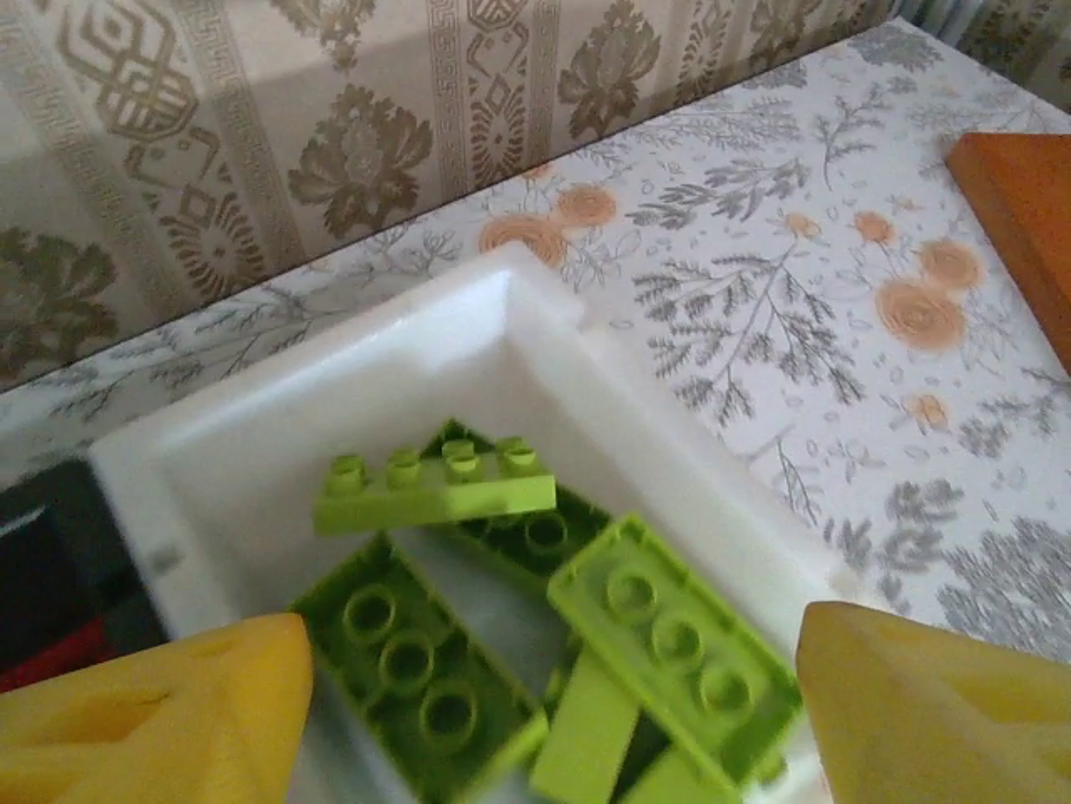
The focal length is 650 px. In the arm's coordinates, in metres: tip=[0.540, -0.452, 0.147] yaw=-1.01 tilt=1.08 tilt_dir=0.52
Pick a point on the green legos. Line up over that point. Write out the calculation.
Green legos: pixel (661, 645)
Spot straight below the gripper: (530, 722)
Gap right in the image ≈ 0.033 m
Gap up in the image ≈ 0.019 m
Image right, in the arm's axes = (cos(yaw), sin(yaw)) = (cos(-1.01), sin(-1.01)) = (0.532, -0.847)
Image up, in the arm's axes = (-sin(yaw), cos(yaw)) = (0.847, 0.532)
Move = gap right × image right + gap up × image up = 0.033 × (0.532, -0.847) + 0.019 × (0.847, 0.532) = (0.034, -0.018) m
New position = tip + move = (0.540, -0.452) + (0.034, -0.018) = (0.574, -0.470) m
Distance to move = √(0.034² + (-0.018)²) = 0.038 m
Already lined up (within 0.02 m)? 0.038 ≥ 0.02, so no
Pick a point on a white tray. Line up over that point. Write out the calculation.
White tray: pixel (502, 327)
Spot straight below the gripper: (530, 722)
Gap right in the image ≈ -0.009 m
Gap up in the image ≈ 0.106 m
Image right, in the arm's axes = (cos(yaw), sin(yaw)) = (cos(-1.01), sin(-1.01)) = (0.532, -0.847)
Image up, in the arm's axes = (-sin(yaw), cos(yaw)) = (0.847, 0.532)
Move = gap right × image right + gap up × image up = -0.009 × (0.532, -0.847) + 0.106 × (0.847, 0.532) = (0.085, 0.064) m
New position = tip + move = (0.540, -0.452) + (0.085, 0.064) = (0.625, -0.388) m
Distance to move = √(0.085² + 0.064²) = 0.106 m
Already lined up (within 0.02 m)? 0.106 ≥ 0.02, so no
